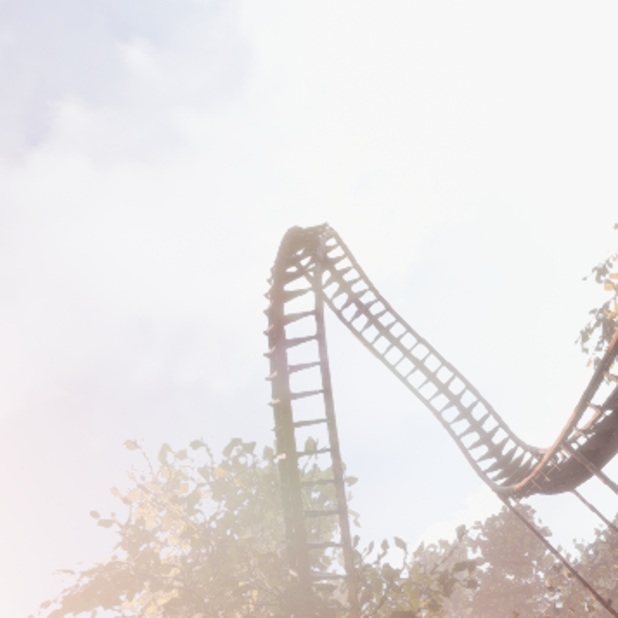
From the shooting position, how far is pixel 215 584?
17.1 m

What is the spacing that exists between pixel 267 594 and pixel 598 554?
5808cm

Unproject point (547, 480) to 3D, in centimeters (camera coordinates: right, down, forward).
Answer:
(749, 541, 1720)

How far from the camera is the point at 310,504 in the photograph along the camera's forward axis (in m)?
22.8

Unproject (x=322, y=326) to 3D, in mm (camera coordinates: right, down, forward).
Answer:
(454, 610, 18130)

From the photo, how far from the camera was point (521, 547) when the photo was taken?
64706mm

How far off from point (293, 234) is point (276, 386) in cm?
623

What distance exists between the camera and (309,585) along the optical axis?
49.3 feet

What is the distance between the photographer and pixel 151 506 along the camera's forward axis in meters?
25.4

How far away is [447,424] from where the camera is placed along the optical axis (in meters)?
26.3

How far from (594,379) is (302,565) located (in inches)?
377

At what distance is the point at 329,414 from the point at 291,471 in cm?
208

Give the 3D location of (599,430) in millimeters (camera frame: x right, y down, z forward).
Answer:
(7067, 2975, 13361)

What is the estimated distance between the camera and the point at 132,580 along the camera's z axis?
18950mm

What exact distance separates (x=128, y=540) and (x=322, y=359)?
9.68m

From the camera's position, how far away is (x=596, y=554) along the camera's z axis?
2450 inches

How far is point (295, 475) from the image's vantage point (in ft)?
54.0
